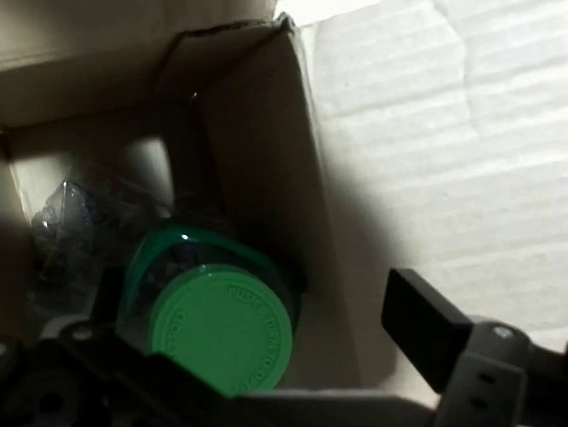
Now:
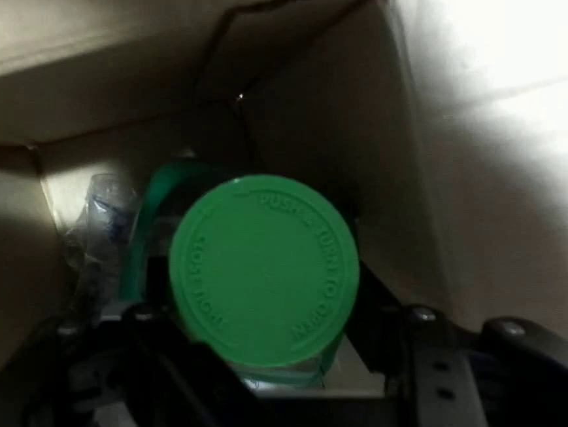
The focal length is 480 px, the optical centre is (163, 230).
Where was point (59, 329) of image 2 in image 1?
on the gripper
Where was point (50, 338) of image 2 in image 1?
on the gripper
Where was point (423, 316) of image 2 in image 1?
on the gripper
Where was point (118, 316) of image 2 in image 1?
on the gripper
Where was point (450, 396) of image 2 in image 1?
on the gripper
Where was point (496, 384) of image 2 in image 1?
on the gripper
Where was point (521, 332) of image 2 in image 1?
on the gripper
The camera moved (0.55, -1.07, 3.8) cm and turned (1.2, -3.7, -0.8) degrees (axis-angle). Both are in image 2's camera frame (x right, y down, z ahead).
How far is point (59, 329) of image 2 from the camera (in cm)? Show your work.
In image 1: it moves with the camera, so can't triangulate
Estimated depth: about 11.3 cm
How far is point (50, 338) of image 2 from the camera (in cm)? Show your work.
In image 1: it moves with the camera, so can't triangulate
Estimated depth: about 11.1 cm
